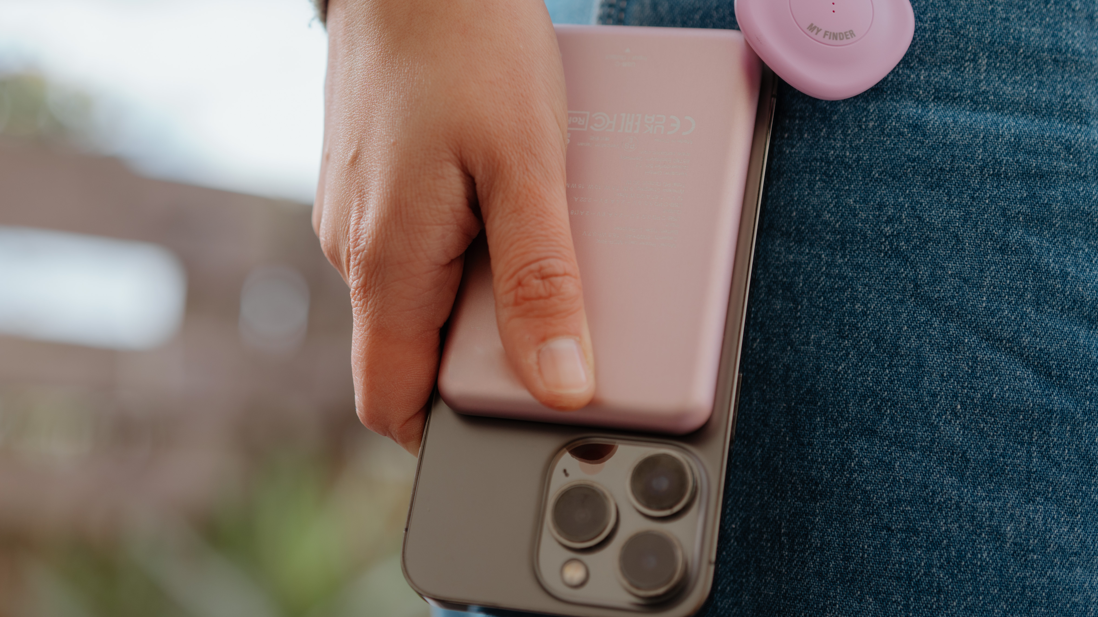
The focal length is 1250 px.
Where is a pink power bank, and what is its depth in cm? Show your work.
Position in the image: (635, 228)
Opposite edges: (573, 422), (696, 30)
Apparent span = sqrt((696 - 573)^2 + (422 - 30)^2) = 411 px
True span ≈ 9.8 cm
Distance from the camera = focal length * true span / apparent span = 1250 * 9.8 / 411 = 29.8 cm
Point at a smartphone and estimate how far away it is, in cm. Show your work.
Position in the image: (598, 459)
Opposite edges: (534, 610), (709, 32)
Apparent span = sqrt((709 - 534)^2 + (610 - 32)^2) = 604 px
True span ≈ 13.9 cm
Distance from the camera = focal length * true span / apparent span = 1250 * 13.9 / 604 = 28.8 cm
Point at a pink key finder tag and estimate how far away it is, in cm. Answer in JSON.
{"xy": [825, 14], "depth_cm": 28.3}
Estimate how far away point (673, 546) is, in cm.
27.2
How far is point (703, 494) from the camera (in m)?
0.28
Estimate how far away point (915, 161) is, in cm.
28.1
